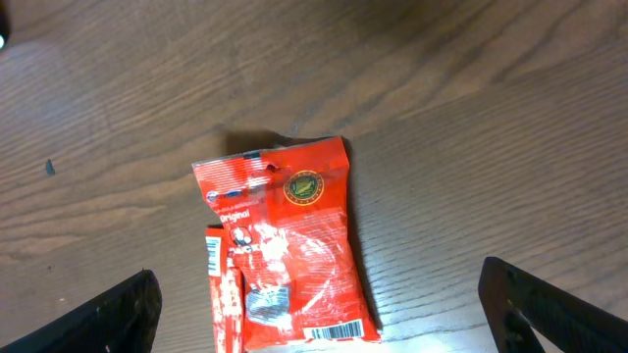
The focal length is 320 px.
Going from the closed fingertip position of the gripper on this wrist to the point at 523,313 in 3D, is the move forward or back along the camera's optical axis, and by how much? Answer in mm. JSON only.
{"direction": "back", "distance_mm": 19}

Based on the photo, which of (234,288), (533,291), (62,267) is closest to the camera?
(533,291)

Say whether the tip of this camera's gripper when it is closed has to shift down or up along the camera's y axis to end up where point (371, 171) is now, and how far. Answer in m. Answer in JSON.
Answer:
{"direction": "up", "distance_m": 0.038}

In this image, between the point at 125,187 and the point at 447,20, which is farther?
the point at 125,187

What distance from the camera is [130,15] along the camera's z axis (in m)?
0.279

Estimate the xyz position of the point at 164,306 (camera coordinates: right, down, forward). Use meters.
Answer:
(-0.139, 0.125, 0.300)

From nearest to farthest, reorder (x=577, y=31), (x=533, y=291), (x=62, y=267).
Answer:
1. (x=533, y=291)
2. (x=577, y=31)
3. (x=62, y=267)

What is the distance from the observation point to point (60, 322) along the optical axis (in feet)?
0.216

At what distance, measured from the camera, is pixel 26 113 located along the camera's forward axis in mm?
317

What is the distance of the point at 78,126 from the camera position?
0.997 feet

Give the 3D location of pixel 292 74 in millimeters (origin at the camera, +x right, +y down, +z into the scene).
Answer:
(-14, -80, 251)

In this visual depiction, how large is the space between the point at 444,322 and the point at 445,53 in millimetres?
199

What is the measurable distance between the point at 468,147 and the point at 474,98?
1.36 inches

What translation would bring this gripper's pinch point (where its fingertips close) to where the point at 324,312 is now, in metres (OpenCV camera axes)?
(0.010, 0.065, 0.136)

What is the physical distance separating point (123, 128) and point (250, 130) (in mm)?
128

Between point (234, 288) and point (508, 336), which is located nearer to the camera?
point (508, 336)

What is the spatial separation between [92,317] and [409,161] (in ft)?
0.691

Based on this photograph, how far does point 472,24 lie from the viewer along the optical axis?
21.8cm

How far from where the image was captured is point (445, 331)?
0.791 feet

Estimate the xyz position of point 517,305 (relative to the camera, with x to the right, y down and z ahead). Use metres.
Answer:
(0.051, 0.032, 0.077)

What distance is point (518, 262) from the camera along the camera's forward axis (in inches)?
8.86

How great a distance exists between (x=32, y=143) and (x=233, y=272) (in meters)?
0.249

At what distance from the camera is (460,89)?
0.224 metres

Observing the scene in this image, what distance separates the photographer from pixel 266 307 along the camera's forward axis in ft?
0.803

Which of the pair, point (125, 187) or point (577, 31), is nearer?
point (577, 31)

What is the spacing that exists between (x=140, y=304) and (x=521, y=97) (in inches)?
9.70

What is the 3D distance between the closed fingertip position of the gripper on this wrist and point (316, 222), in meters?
0.128
